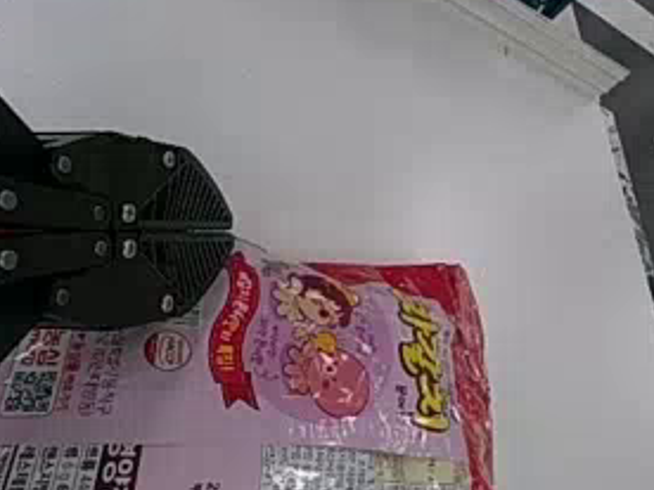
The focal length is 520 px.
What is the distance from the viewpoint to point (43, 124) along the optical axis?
25.3 cm

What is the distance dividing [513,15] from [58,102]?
39.1 centimetres

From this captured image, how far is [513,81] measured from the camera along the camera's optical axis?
1.524ft

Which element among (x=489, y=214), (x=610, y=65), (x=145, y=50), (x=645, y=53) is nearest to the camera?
(x=145, y=50)

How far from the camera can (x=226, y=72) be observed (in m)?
0.316

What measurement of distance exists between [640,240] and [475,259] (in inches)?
76.16

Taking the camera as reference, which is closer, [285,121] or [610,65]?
[285,121]

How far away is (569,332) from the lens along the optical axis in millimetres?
358

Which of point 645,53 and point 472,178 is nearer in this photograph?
point 472,178

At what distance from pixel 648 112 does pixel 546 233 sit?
2657 mm

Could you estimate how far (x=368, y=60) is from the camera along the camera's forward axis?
0.382 meters

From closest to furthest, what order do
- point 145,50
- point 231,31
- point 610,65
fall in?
point 145,50 → point 231,31 → point 610,65

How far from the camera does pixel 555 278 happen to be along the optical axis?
0.376 m

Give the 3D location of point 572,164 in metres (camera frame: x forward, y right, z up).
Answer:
(0.452, 0.228, 0.075)

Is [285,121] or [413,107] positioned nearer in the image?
[285,121]

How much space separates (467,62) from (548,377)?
277 mm

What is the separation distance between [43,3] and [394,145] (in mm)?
214

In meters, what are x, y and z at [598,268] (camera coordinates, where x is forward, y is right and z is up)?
(0.404, 0.226, -0.020)

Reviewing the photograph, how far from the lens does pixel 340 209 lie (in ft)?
1.019

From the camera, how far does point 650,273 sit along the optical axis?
1836 millimetres

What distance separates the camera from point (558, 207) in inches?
16.34

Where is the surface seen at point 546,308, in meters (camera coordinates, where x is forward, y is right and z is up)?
(0.357, 0.158, -0.047)

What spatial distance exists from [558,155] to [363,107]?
0.207 meters
